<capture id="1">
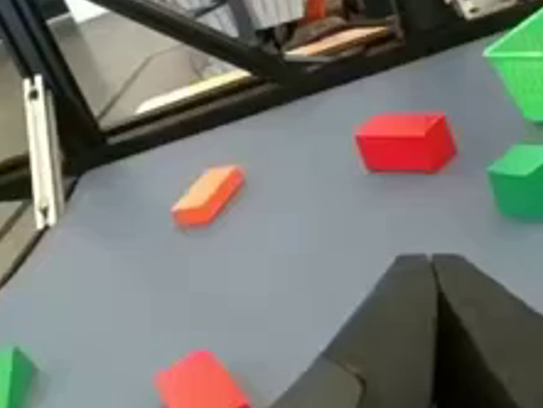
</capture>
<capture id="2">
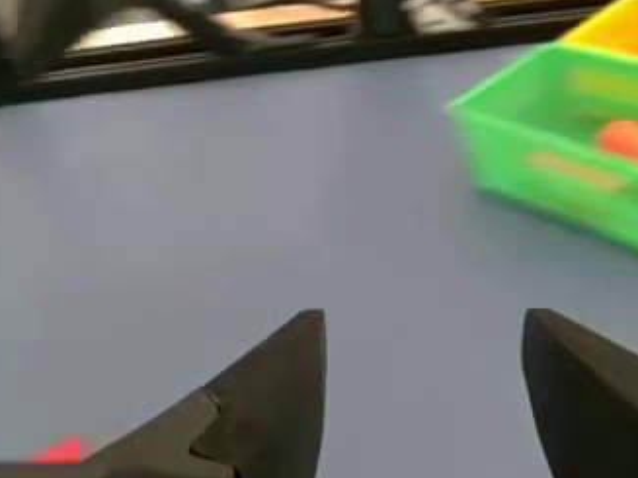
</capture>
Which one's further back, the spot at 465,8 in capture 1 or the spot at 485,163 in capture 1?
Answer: The spot at 465,8 in capture 1.
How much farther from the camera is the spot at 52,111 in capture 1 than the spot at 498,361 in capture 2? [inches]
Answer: 18.9 in.
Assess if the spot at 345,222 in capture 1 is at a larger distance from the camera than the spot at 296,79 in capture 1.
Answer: No.
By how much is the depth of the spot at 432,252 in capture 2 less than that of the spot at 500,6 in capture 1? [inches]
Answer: 13.4 in.
